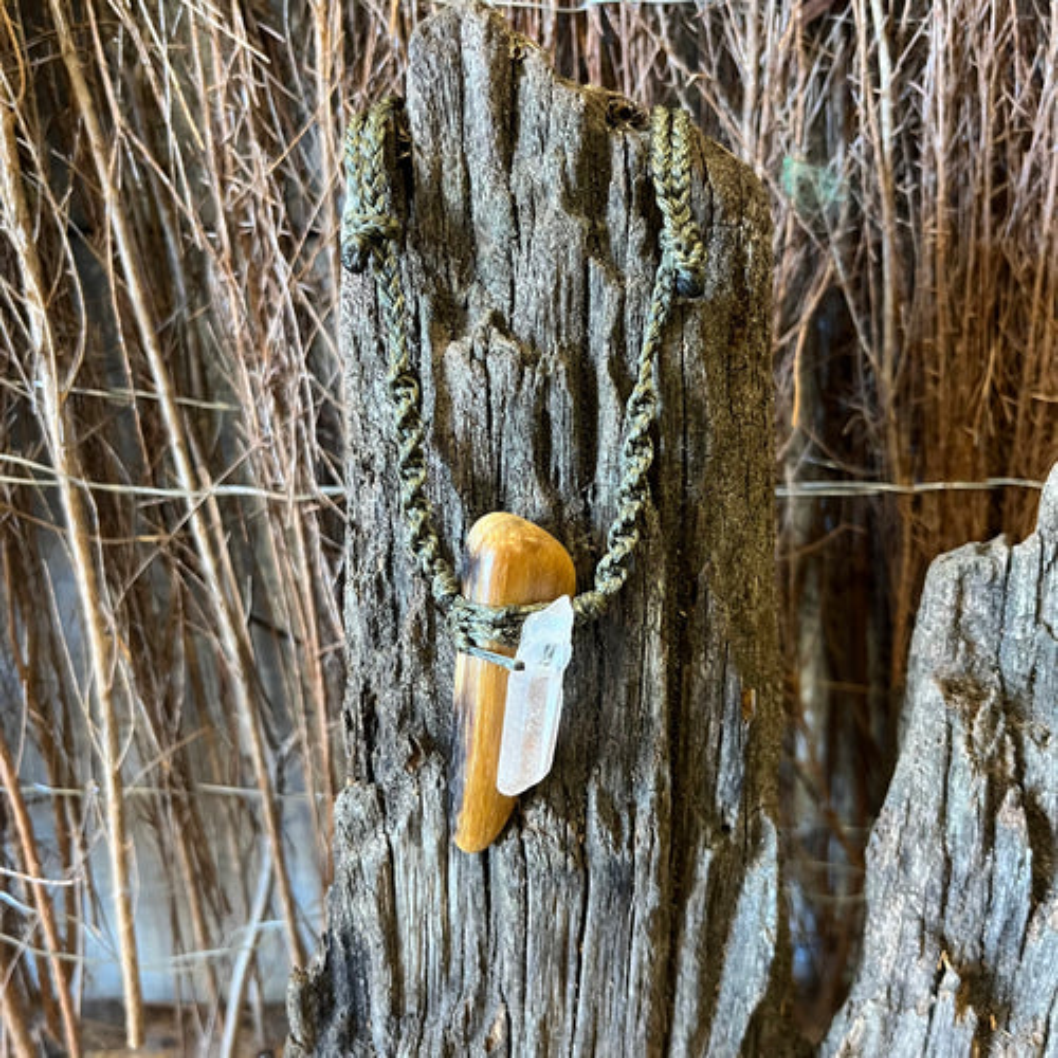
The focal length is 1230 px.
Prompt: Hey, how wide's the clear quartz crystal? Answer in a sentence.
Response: My estimate is 12 mm.

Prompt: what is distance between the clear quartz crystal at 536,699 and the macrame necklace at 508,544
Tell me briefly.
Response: Looks like 35 mm.

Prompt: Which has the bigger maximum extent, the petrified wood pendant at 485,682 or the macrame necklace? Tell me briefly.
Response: The macrame necklace, I'd say.

